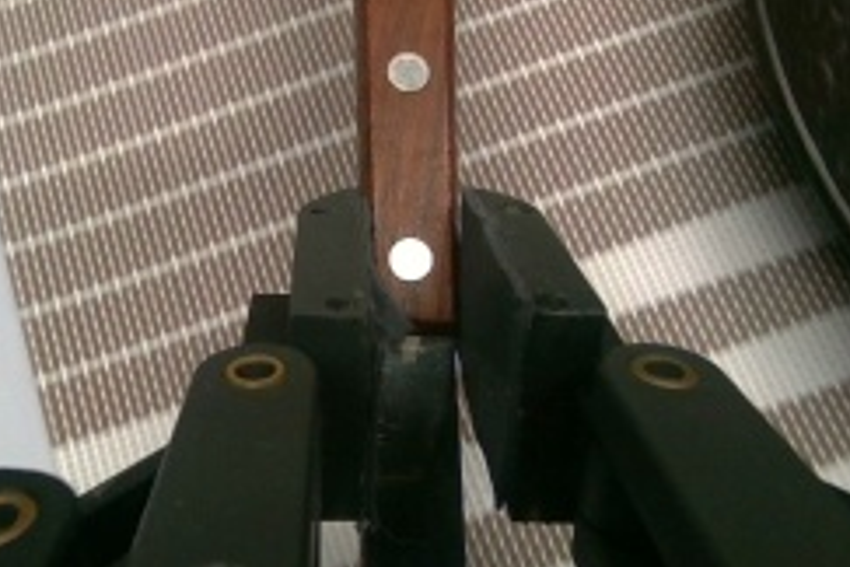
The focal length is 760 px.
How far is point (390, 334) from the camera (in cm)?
9.6
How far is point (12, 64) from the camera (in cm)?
15.2
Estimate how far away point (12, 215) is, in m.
0.144
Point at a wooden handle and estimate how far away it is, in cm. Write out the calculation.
Location: (421, 138)
Edges: (357, 79), (451, 78)
Size in the image = √((451 − 357)² + (79 − 78)²) = 94 px
True size ≈ 1.2 cm
Distance from the camera = focal length × true size ÷ size in the image = 760 × 1.2 ÷ 94 = 9.7 cm
